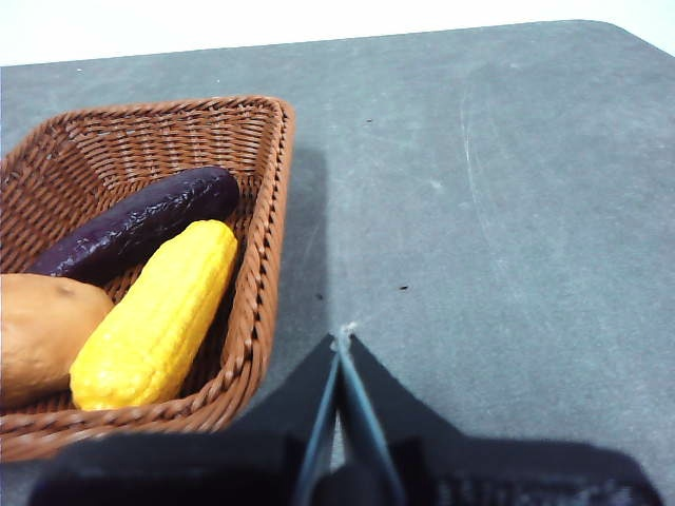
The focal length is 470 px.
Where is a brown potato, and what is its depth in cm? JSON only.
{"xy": [37, 335], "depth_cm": 20.2}
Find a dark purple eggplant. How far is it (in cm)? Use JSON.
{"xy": [138, 224], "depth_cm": 28.8}
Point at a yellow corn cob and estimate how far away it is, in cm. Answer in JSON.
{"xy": [159, 314], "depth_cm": 21.7}
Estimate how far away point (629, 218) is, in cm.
33.4
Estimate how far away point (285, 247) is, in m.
0.334
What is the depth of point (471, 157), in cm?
41.2
